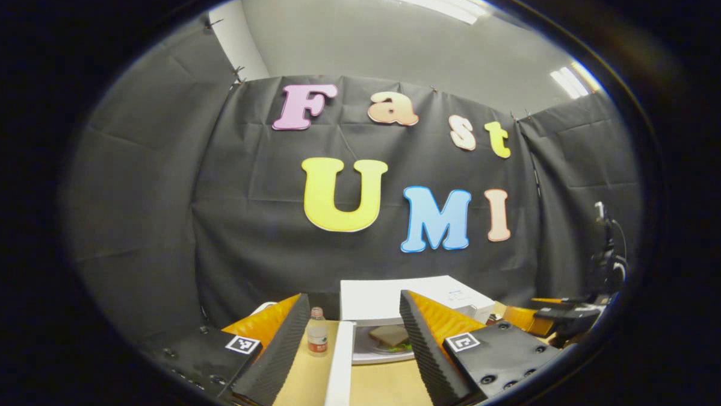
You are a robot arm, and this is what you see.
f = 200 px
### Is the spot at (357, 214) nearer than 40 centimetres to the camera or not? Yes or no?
No

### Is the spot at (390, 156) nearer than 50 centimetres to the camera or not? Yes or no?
No

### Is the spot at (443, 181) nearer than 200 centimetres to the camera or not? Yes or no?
Yes

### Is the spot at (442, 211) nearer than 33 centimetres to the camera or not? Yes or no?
No

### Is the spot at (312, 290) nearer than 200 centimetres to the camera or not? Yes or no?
Yes

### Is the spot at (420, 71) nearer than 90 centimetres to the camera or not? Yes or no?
No

